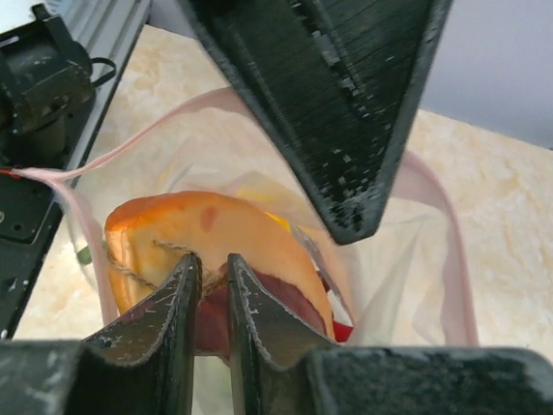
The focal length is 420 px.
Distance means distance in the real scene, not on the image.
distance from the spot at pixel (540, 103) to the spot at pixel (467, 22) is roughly 8.2 inches
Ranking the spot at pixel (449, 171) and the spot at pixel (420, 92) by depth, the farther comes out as the spot at pixel (449, 171).
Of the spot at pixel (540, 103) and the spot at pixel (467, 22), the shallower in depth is the spot at pixel (467, 22).
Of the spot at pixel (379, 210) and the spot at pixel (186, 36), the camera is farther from the spot at pixel (186, 36).
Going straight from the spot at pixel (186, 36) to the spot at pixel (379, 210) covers 20.7 inches.
